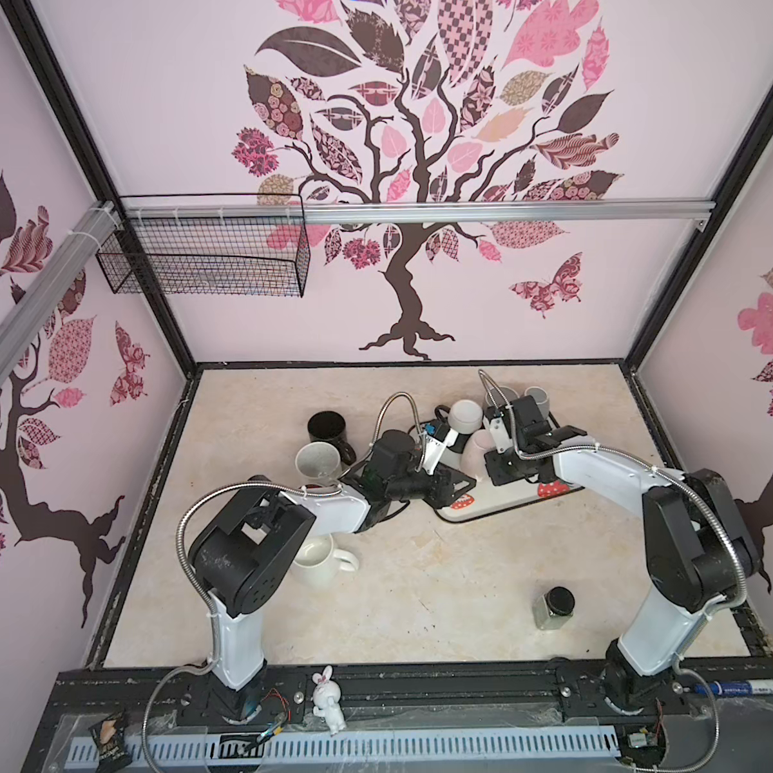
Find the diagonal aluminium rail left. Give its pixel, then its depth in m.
(102, 222), 0.845 m
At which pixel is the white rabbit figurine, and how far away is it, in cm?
(327, 690), 73.6 cm
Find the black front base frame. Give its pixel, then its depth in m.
(715, 714), 0.730 m
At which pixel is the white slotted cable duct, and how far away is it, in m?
(592, 741), 0.721 m
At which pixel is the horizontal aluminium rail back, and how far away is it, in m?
(394, 211), 0.945 m
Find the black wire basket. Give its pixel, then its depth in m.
(183, 244), 0.962 m
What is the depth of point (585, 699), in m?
0.747
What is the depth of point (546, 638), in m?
0.818
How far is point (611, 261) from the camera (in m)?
1.086
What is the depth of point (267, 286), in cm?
89.2
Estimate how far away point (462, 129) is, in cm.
84.3
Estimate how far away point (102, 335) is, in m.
0.867
